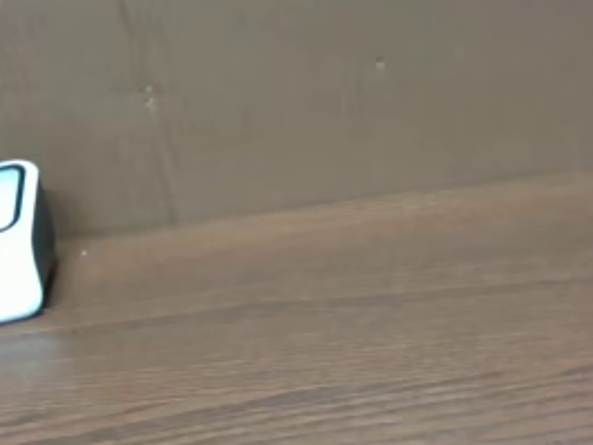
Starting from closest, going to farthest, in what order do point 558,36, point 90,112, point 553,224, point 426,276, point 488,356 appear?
point 488,356, point 426,276, point 553,224, point 558,36, point 90,112

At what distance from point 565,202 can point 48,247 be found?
1.354ft

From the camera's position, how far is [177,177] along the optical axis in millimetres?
640

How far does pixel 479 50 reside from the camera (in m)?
0.58

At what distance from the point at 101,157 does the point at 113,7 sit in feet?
0.43

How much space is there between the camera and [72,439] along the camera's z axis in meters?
0.40

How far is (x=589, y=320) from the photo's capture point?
429 millimetres

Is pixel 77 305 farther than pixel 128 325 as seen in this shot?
Yes

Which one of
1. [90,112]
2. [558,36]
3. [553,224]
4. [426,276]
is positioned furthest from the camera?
[90,112]

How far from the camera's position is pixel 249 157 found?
62.9cm

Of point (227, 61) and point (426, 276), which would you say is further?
point (227, 61)

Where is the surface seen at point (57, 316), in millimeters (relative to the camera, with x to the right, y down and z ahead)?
(-179, 70, 532)

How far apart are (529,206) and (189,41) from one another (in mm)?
300

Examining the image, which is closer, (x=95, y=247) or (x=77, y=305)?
(x=77, y=305)

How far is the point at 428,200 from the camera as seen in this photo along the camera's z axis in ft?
2.02

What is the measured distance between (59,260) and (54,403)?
0.695 ft

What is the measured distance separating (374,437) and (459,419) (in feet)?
0.14

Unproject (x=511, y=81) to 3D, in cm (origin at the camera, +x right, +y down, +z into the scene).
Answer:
(17.1, -11.3, 59.3)

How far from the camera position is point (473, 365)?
408 mm

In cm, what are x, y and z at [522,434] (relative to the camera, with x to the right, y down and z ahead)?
(10.8, 10.2, 35.4)

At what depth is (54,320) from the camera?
1.723 ft

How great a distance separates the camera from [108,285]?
1.853ft

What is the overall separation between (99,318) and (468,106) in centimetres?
33.8
